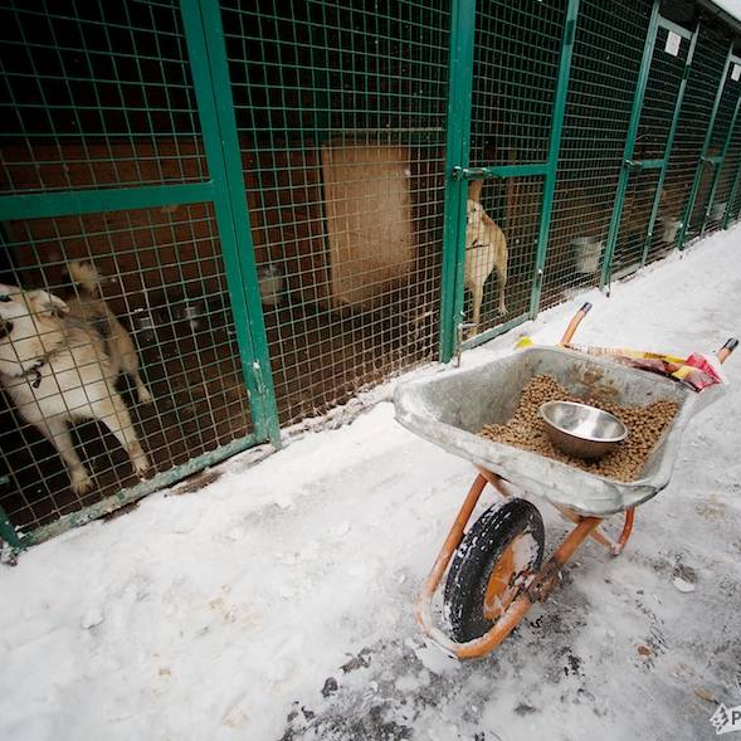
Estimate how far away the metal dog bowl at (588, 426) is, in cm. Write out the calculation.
Endpoints: (538, 413), (627, 436)
Actual size: about 39.0 cm
Apparent size = sqrt((627 - 538)^2 + (436 - 413)^2) = 92 px
Focal length: about 440 px
Depth = focal length * actual size / apparent size = 440 * 39.0 / 92 = 186.5 cm
